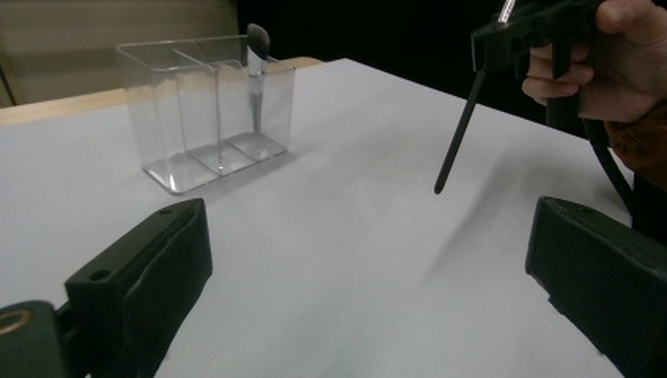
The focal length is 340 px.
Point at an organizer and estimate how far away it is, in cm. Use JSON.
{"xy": [206, 134], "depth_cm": 26.4}
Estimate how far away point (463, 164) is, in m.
0.38
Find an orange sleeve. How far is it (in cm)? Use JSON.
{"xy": [637, 139], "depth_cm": 30.0}
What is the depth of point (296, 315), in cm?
20.0
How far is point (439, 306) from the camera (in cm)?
22.0
